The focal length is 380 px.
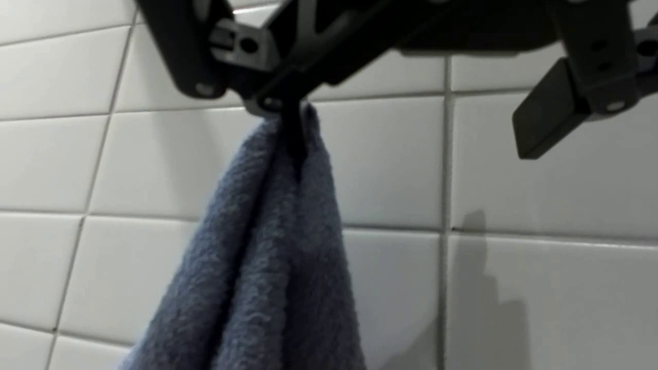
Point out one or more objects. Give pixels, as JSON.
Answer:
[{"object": "hanging blue towel", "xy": [267, 266]}]

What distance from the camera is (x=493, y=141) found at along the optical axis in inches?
7.81

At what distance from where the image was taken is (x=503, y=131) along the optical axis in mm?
198

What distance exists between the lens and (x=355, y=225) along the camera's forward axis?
0.214 metres

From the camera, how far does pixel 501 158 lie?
195mm
